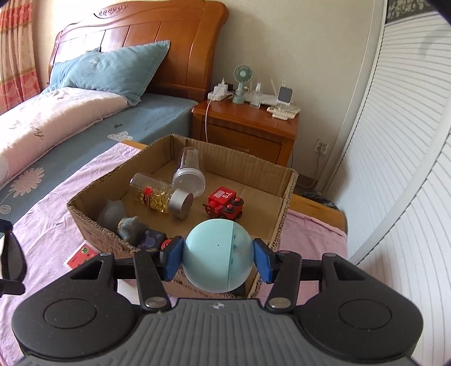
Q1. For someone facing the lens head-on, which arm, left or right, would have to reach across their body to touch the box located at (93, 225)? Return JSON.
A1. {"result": "left"}

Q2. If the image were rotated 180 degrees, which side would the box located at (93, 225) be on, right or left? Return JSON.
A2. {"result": "right"}

